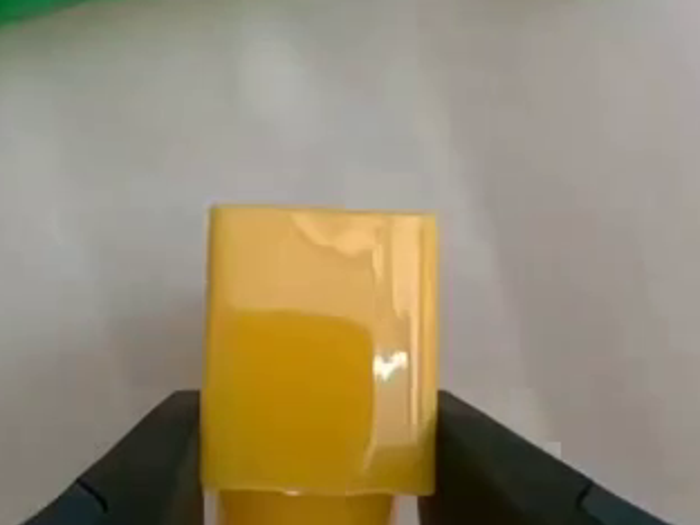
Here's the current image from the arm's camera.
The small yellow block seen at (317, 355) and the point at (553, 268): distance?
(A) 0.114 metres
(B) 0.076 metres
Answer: (A) 0.114 metres
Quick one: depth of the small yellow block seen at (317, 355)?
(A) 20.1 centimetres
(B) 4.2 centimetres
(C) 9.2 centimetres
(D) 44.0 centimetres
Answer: (C) 9.2 centimetres
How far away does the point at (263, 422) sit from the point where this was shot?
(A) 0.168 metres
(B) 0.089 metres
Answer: (B) 0.089 metres
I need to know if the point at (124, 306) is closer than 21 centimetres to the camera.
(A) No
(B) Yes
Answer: (B) Yes
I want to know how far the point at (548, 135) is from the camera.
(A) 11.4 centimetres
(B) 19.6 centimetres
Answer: (B) 19.6 centimetres
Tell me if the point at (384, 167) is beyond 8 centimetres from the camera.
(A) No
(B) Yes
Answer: (B) Yes
